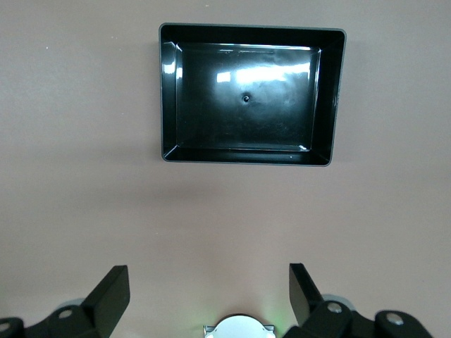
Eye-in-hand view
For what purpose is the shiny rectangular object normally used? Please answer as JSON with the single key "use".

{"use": "holding or carrying items"}

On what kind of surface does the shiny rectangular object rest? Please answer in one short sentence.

It rests on a plain, light-coloured surface.

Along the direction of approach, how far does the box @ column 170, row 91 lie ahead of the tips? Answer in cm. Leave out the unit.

40.2

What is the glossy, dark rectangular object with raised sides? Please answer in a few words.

A black tray

